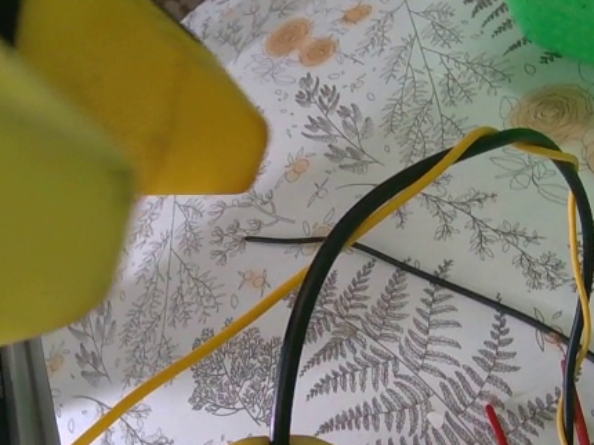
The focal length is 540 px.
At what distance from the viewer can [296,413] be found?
247 mm

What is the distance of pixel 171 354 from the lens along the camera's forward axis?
299 mm

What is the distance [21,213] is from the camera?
3.8 centimetres

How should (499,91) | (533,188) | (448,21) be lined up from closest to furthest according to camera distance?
(533,188)
(499,91)
(448,21)

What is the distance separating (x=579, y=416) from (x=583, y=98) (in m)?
0.157

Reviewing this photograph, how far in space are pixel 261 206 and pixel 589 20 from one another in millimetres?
189

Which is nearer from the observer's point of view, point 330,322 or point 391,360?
point 391,360

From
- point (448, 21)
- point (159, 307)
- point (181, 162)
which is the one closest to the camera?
point (181, 162)

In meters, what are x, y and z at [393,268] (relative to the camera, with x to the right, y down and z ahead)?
(0.047, 0.023, 0.268)

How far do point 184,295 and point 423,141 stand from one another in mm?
164

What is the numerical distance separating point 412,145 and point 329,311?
105 mm

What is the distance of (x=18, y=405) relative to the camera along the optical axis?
0.331 m

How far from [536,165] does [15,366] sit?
0.343m

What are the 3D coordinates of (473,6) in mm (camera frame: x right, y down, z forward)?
(108, -133, 347)

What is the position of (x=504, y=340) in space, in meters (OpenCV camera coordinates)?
(0.086, 0.049, 0.224)

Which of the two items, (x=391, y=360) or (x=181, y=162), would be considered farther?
(x=391, y=360)

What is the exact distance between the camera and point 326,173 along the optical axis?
32.4 cm

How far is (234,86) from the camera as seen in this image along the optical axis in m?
0.109

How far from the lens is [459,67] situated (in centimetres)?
32.3

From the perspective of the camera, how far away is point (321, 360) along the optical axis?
0.256 meters

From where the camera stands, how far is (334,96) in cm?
36.0

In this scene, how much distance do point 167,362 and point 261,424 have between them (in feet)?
0.246

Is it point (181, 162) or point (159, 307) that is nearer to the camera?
point (181, 162)
